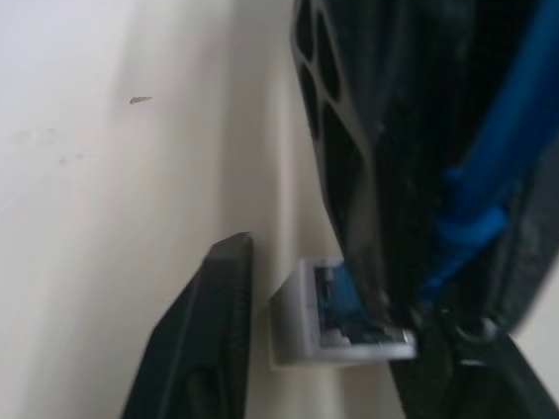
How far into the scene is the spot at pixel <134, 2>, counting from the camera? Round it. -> about 15 cm
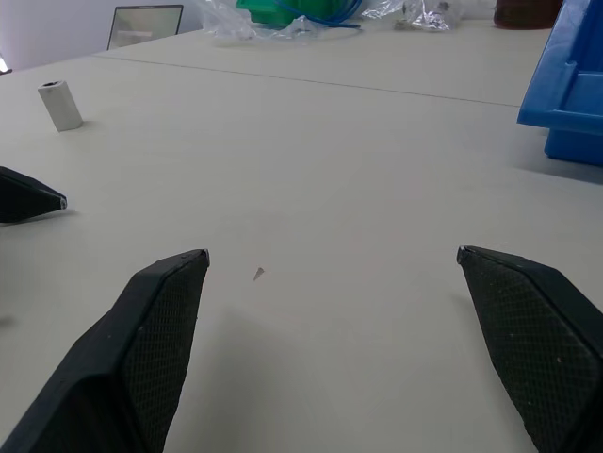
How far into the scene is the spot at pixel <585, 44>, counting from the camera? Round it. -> about 19 cm
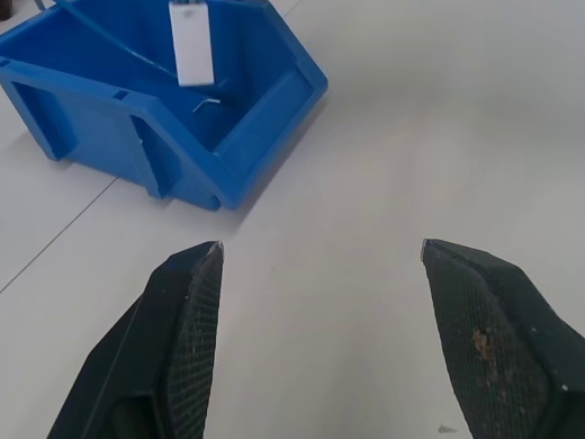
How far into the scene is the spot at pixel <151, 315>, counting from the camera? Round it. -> about 7 cm
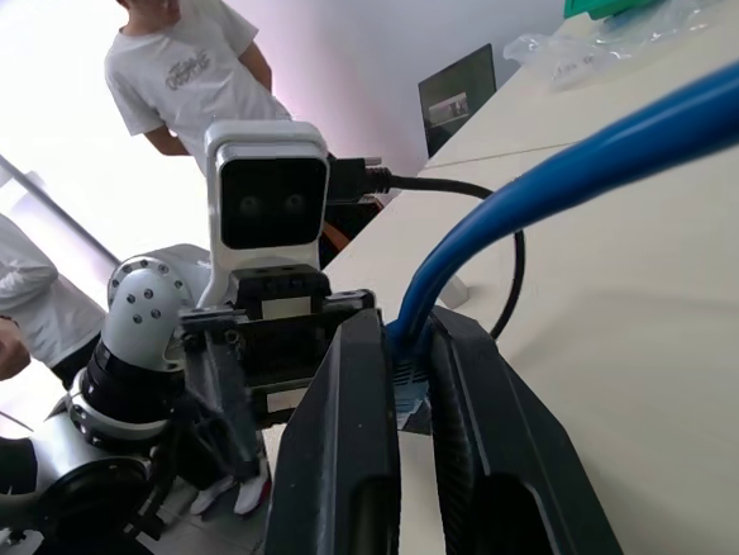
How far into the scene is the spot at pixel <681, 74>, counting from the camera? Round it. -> about 42 cm
